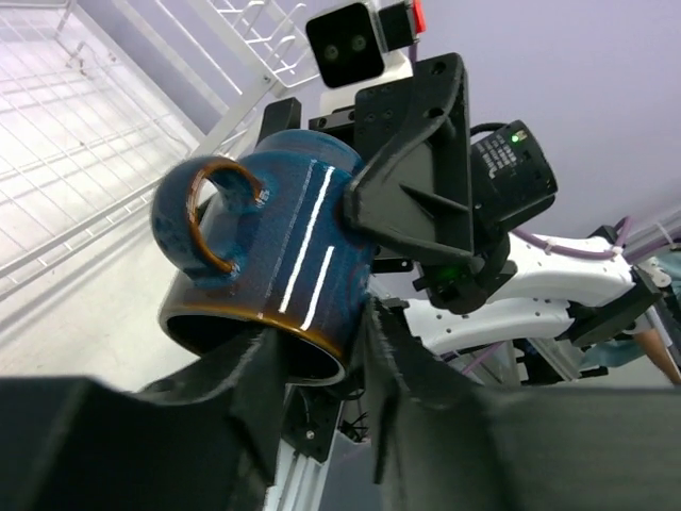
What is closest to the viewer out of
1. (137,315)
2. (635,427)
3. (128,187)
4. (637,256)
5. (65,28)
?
(635,427)

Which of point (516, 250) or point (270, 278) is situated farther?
point (516, 250)

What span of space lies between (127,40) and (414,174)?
26.63 inches

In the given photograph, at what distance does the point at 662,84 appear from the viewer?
0.526 m

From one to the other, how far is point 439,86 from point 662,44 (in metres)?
0.508

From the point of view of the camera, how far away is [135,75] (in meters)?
0.611

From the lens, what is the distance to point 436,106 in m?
0.178

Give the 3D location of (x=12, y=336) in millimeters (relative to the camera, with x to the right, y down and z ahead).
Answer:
(-262, 61, 321)

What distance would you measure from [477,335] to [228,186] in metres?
0.387

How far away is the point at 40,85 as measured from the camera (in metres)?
0.472

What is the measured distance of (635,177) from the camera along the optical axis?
59.3 cm

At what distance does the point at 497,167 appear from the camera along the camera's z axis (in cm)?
25.7

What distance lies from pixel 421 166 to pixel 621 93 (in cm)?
52.4

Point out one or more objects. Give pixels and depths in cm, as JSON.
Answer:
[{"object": "navy mug", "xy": [288, 245], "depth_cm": 12.3}]

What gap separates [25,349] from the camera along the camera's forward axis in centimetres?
32.2

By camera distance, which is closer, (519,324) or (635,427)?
(635,427)

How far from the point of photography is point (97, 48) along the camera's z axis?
58.1 cm

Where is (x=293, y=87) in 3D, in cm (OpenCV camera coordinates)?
(-4.8, -15.2, 36.7)
